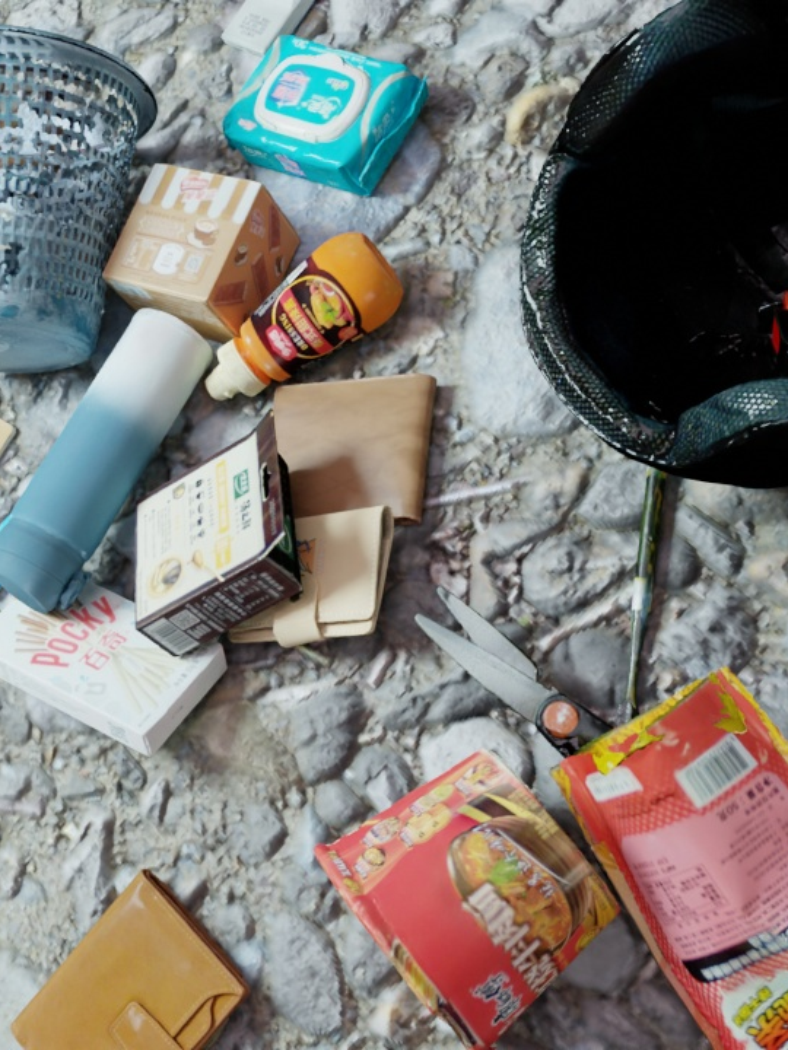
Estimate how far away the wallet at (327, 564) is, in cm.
84.6
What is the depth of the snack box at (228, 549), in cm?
85.2
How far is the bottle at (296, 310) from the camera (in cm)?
91.1
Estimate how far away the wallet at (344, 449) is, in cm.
88.4
